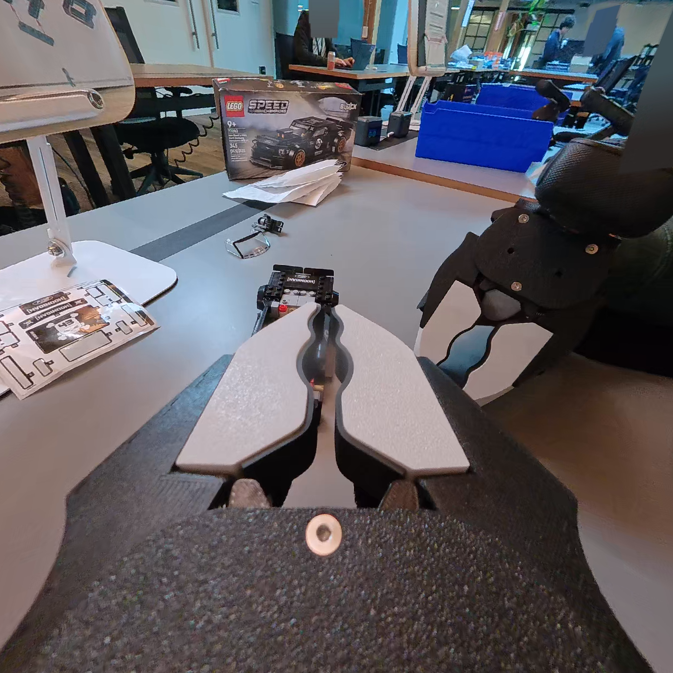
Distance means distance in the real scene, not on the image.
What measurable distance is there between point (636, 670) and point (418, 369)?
62mm

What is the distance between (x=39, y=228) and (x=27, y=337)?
25.6cm

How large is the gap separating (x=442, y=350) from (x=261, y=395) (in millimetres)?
163

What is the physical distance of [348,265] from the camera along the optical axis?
1.245 ft

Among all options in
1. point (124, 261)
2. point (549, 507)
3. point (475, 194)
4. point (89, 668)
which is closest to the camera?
point (89, 668)

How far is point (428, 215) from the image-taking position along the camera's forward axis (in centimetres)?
51.6

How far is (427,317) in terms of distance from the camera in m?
0.215

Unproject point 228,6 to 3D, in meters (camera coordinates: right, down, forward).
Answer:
(-1.562, -4.771, 4.155)

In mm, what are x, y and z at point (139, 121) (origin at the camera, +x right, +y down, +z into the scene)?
(-1214, -1322, 1773)

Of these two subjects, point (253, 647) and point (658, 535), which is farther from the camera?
point (658, 535)

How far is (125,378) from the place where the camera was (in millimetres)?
232

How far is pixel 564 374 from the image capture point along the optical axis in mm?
275

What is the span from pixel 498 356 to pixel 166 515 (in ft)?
0.658

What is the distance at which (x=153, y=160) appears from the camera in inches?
77.38

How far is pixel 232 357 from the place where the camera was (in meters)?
0.093

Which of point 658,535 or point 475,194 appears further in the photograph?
point 475,194

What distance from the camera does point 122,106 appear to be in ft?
0.868

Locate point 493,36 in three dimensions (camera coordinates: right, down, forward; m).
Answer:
(2.602, -4.999, 4.895)

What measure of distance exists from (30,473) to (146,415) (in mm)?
65

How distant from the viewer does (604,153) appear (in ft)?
0.350

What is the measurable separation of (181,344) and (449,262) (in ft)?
0.758

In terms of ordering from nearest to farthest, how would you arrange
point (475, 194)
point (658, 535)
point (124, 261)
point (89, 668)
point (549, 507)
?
point (89, 668) → point (549, 507) → point (658, 535) → point (124, 261) → point (475, 194)

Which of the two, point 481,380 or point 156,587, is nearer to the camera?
point 156,587
